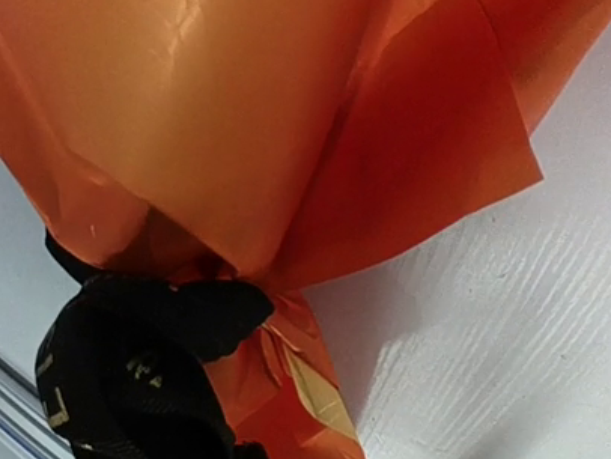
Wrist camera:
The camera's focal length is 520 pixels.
depth reading for the spot at pixel (449, 24) - 4.3 inches
shallower of the spot at pixel (182, 393) and the spot at pixel (598, 381) - The spot at pixel (182, 393)
the spot at pixel (303, 414) distance from lens - 6.9 inches
the spot at pixel (121, 426) camera depth - 3.5 inches
viewer distance to the spot at pixel (568, 12) - 3.6 inches
camera range to the spot at pixel (485, 175) - 3.8 inches
